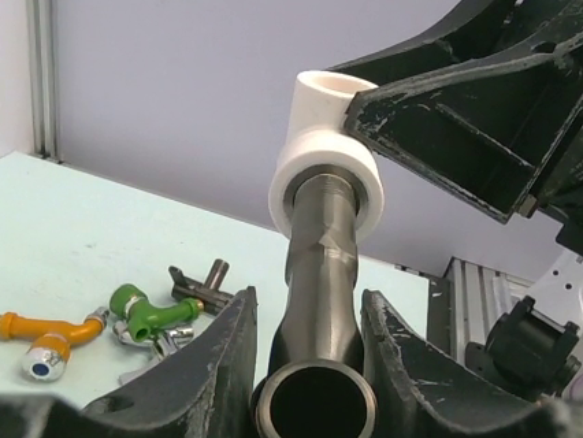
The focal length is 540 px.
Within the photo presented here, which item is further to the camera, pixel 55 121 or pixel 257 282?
pixel 55 121

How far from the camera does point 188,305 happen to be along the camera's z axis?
62.1cm

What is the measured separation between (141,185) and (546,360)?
70.3cm

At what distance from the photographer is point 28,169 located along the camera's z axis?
856mm

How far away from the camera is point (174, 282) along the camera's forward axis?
642mm

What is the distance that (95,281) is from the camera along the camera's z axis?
0.664 metres

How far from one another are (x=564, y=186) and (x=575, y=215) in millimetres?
42

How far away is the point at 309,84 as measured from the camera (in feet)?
0.622

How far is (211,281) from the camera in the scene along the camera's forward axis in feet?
2.172

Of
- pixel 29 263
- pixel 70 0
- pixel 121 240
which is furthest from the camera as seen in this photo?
pixel 70 0

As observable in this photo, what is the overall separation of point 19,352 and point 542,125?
1.763ft

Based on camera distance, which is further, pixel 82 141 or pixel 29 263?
pixel 82 141

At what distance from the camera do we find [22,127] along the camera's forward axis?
0.901m

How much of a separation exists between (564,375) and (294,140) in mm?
454

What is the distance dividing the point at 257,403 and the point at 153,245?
2.227 feet

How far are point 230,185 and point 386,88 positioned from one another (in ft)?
2.401

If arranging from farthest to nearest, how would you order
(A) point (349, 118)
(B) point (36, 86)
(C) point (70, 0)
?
(B) point (36, 86), (C) point (70, 0), (A) point (349, 118)

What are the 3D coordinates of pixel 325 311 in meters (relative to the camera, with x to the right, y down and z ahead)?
(0.008, 0.021, 0.118)

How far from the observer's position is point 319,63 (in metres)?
0.775

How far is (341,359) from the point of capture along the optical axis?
0.108 metres

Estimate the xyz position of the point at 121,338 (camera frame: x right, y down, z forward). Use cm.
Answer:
(-18.2, 12.8, 57.6)

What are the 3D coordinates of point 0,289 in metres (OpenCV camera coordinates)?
(-0.332, 0.081, 0.621)

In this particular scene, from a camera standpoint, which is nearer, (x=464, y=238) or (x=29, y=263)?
(x=29, y=263)
